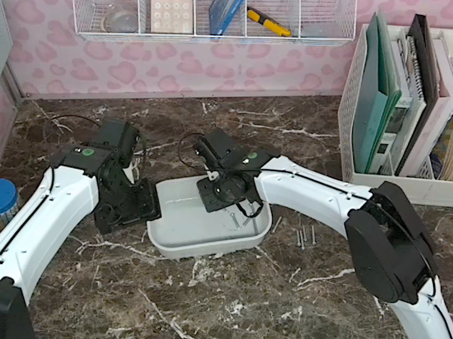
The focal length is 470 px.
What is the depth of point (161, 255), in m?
0.945
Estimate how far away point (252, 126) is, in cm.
116.8
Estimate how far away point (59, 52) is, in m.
1.176
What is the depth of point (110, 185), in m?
0.635
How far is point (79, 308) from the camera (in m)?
0.881
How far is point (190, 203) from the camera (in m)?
1.012
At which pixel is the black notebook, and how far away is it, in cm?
(419, 32), 90.8 cm
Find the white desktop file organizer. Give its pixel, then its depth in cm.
(427, 115), 83.5 cm
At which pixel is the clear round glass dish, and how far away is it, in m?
(117, 20), 0.955 m
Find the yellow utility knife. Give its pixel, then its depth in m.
(256, 15), 1.002 m
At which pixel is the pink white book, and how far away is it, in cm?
(445, 105), 81.0 cm
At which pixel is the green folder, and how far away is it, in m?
(375, 101), 0.816 m
